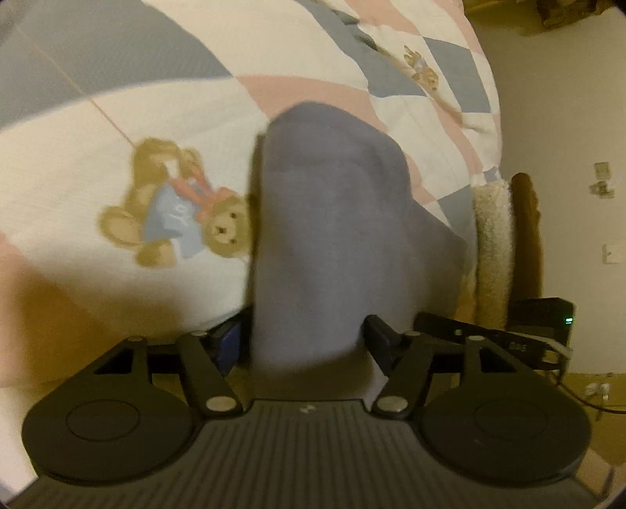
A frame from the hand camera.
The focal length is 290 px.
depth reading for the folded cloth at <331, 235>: 125 mm
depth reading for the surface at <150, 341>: 102 mm
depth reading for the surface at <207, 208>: 118 mm
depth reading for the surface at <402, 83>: 269 mm
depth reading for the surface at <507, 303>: 371 mm
